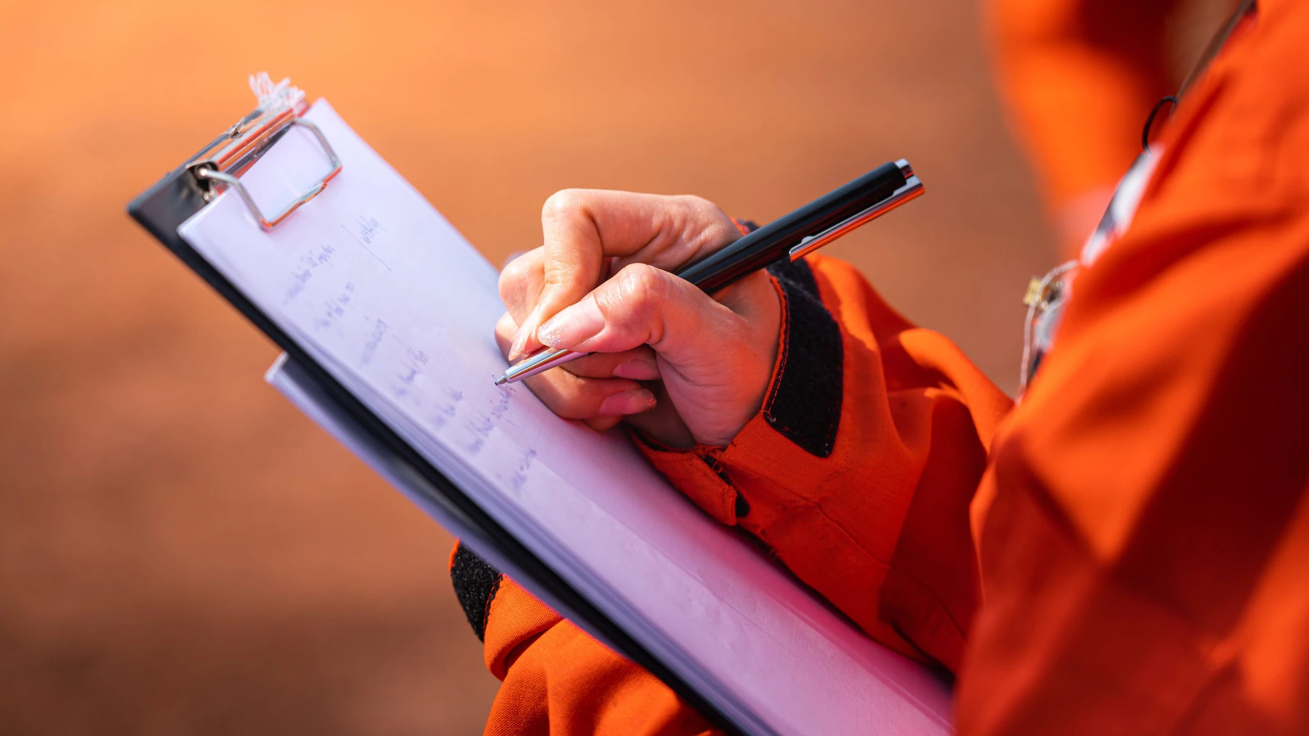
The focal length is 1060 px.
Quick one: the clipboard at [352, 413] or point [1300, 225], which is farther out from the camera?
The clipboard at [352, 413], by depth.
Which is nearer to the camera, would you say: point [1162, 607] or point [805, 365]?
Point [1162, 607] is the nearer one.
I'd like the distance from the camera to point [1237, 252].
Looks like 230 millimetres.
